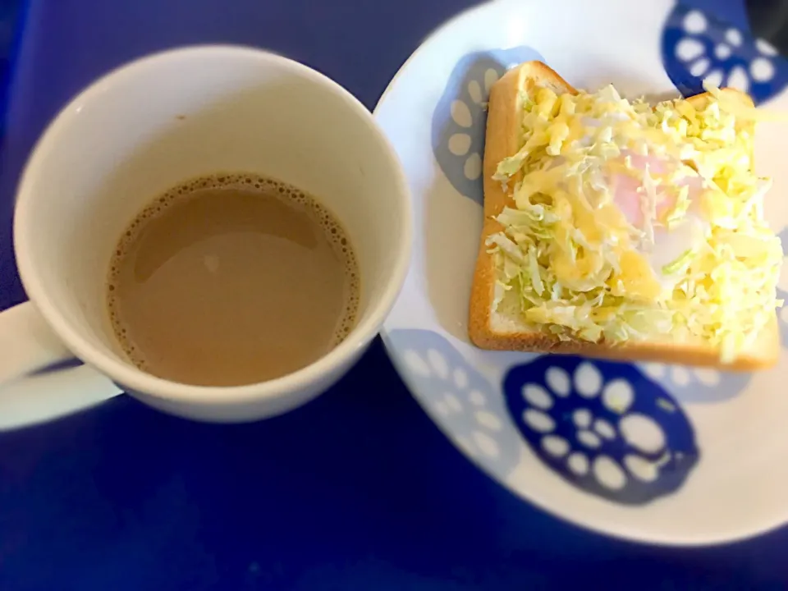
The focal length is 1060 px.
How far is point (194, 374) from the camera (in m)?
0.28
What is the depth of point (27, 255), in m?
0.23
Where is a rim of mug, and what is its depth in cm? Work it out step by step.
Location: (181, 389)
Edges: (14, 248), (408, 251)
Size in the image = sqrt((408 - 14)^2 + (251 - 248)^2) = 394 px
True size: about 8.5 cm
Depth = focal length * true size / size in the image = 1060 * 8.5 / 394 = 22.9 cm
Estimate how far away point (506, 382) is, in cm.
31.1
